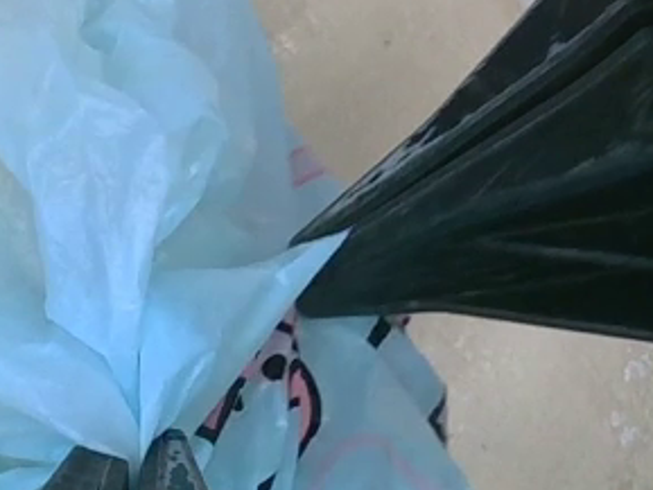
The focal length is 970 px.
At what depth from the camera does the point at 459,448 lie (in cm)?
36.2

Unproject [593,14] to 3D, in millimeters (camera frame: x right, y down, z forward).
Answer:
(40, -36, 159)

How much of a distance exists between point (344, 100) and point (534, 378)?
125 millimetres

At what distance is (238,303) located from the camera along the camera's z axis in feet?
0.500

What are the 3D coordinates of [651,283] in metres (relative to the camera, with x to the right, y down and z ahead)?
(0.058, 0.007, 0.187)

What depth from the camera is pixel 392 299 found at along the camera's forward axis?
19.0 cm

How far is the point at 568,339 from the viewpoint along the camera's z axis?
37.7 centimetres

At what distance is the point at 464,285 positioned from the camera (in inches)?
7.46

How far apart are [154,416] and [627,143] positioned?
8.1 centimetres

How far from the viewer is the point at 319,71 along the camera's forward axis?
14.26 inches

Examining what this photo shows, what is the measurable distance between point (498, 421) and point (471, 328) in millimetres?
36

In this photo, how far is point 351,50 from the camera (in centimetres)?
36.6

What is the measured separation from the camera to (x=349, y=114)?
1.192 ft

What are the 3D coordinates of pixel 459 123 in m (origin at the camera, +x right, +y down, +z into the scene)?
(0.022, -0.021, 0.172)

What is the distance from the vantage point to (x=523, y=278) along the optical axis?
190mm
